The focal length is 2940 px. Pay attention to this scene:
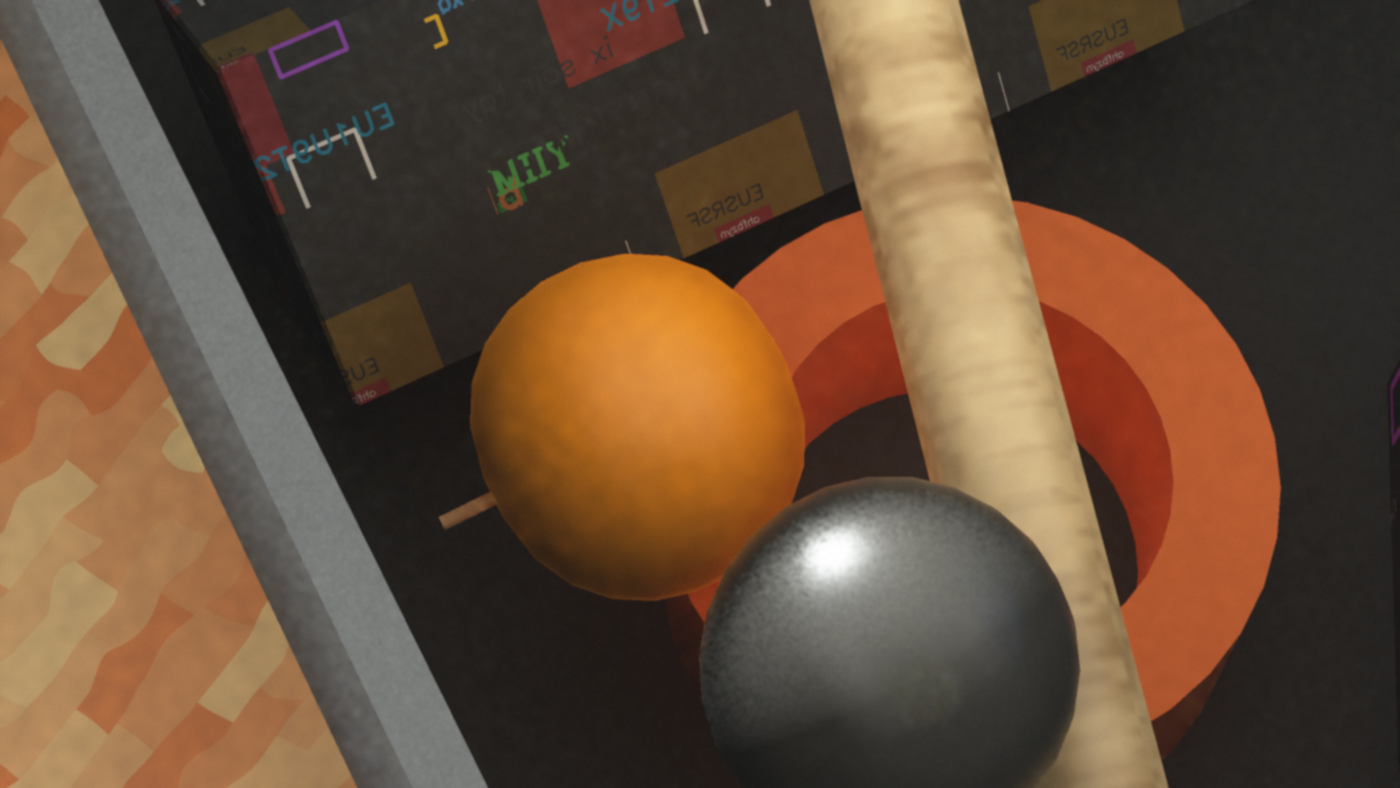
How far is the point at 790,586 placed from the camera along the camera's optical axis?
0.421m

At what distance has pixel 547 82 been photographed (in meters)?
0.546

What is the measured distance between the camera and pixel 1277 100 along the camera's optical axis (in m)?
0.635

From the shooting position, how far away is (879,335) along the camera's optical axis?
1.887 feet

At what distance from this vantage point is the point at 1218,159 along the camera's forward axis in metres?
0.629

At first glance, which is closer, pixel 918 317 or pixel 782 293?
pixel 918 317

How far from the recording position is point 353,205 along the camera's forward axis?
21.31 inches

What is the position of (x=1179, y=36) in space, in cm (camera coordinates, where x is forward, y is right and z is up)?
(64.1, 10.5, 7.8)

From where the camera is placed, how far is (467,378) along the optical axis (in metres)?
0.608

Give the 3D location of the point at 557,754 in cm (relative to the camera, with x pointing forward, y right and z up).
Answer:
(57.5, -2.8, -7.0)

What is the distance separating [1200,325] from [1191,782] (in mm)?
90

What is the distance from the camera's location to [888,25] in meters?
0.488

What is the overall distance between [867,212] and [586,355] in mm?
53

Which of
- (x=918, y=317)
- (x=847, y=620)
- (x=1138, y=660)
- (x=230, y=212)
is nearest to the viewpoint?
(x=847, y=620)

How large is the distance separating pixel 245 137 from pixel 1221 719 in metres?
0.220

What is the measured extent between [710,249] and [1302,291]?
0.124 meters

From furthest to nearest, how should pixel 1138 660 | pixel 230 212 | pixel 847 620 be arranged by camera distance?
1. pixel 230 212
2. pixel 1138 660
3. pixel 847 620

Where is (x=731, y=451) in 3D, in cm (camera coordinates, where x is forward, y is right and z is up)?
(49.3, 0.5, -1.0)

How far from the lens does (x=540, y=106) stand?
0.547m

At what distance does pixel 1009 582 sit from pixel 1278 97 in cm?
24.5

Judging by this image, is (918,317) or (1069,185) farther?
(1069,185)

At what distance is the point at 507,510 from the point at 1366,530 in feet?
0.620
